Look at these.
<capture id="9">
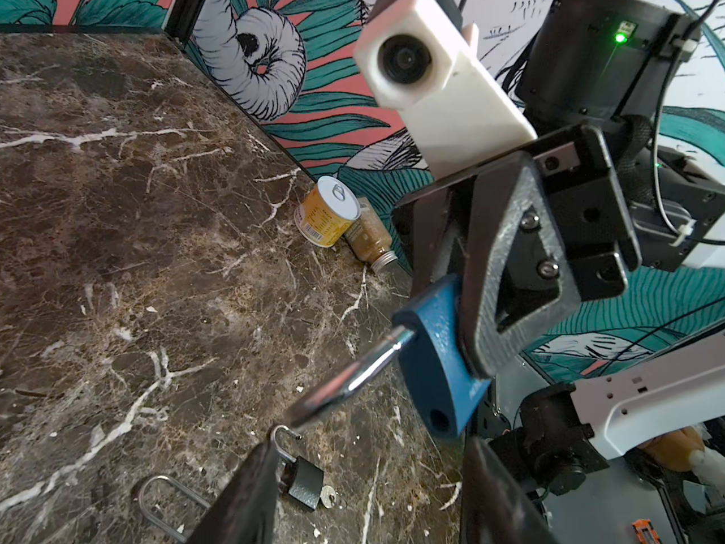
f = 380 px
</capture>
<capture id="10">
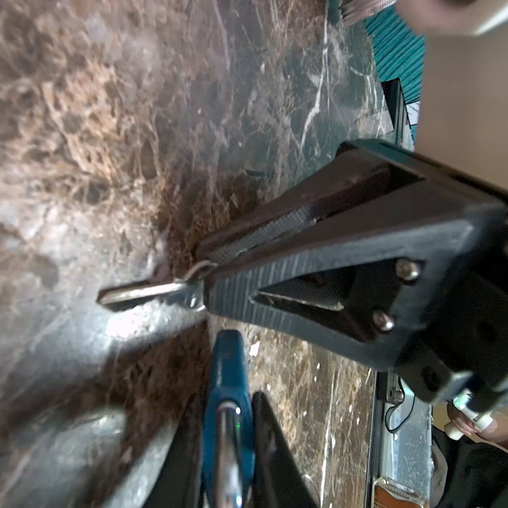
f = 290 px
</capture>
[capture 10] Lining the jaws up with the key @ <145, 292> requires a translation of 2.5cm left and 3.3cm up.
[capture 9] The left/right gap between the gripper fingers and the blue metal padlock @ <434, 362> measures 2.1cm right.
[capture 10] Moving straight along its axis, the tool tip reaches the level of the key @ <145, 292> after 1.5cm.
